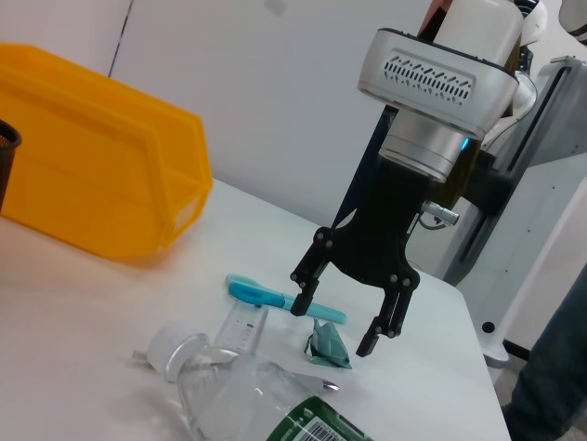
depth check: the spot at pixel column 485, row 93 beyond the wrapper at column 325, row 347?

nope

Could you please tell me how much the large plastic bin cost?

I'm sorry, but I can't tell the bin's price from a photo.

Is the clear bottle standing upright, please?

No, it's lying on its side.

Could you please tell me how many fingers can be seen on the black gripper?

Two fingers can be seen on the black gripper.

